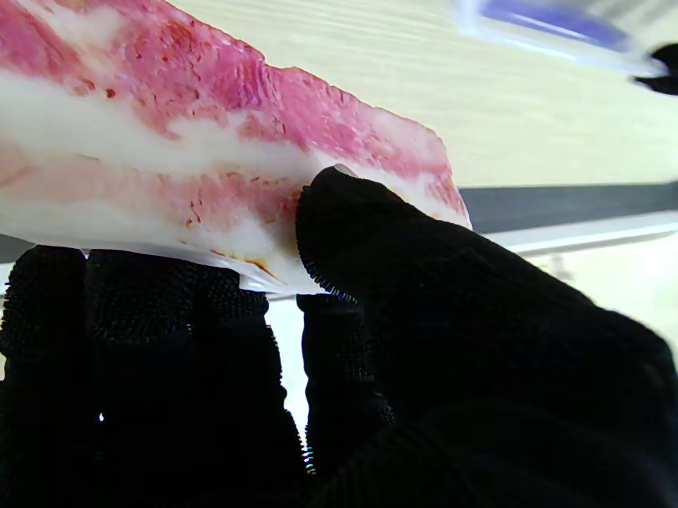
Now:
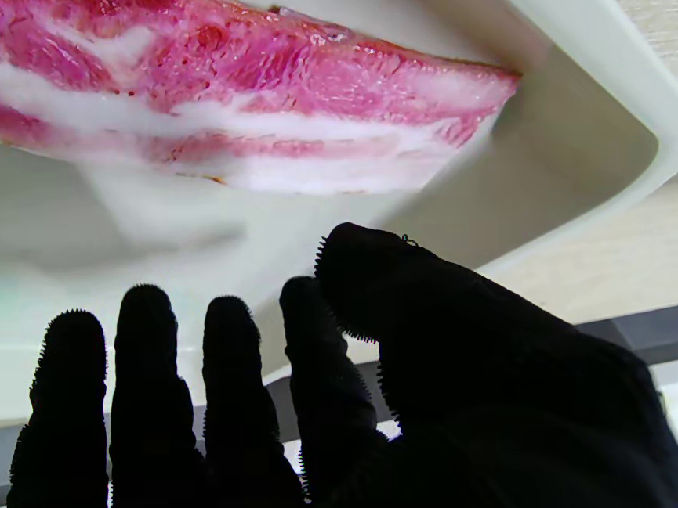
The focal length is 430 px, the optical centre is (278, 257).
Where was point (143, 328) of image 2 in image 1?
moved
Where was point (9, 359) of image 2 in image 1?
out of view
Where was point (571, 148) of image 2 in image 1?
out of view
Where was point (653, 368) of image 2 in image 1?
hidden
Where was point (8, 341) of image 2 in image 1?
out of view
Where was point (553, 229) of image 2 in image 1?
out of view
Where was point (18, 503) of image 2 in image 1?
on the gripper
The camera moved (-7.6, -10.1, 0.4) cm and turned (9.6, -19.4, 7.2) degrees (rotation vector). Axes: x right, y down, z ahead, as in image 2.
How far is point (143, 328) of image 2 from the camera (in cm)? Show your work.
Same point in image 1: it moved, so can't triangulate
Estimated depth ≈ 11.0 cm
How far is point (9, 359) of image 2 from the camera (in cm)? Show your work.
Same point in image 1: out of view, so can't triangulate
Estimated depth ≈ 25.2 cm
